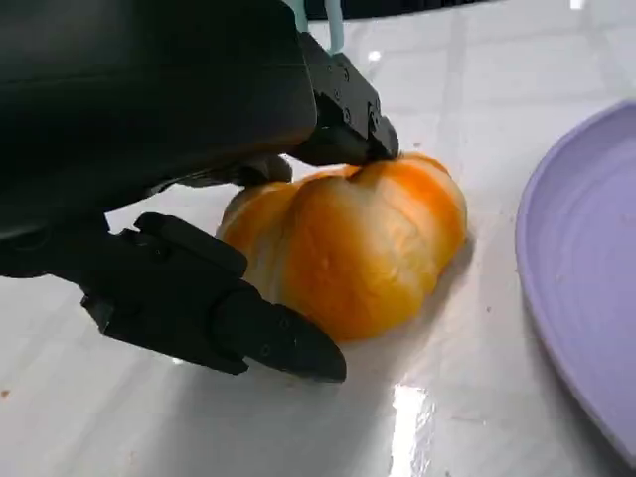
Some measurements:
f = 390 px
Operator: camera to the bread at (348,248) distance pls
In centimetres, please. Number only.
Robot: 12.8
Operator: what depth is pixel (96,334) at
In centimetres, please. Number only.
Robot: 18.6
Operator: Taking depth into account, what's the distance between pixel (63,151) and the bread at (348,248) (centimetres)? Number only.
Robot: 8.7
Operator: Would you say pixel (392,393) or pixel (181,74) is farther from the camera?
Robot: pixel (392,393)
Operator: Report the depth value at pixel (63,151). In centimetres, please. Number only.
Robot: 5.4
